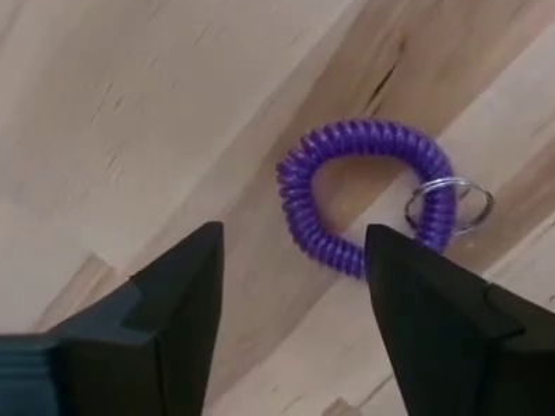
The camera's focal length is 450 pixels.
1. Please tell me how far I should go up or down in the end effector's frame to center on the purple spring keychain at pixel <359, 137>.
Go 2.2 cm up.
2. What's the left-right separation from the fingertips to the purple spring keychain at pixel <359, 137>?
Maybe 1.6 cm right.
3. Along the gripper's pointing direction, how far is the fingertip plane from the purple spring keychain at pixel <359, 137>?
That'd be 2.0 cm.
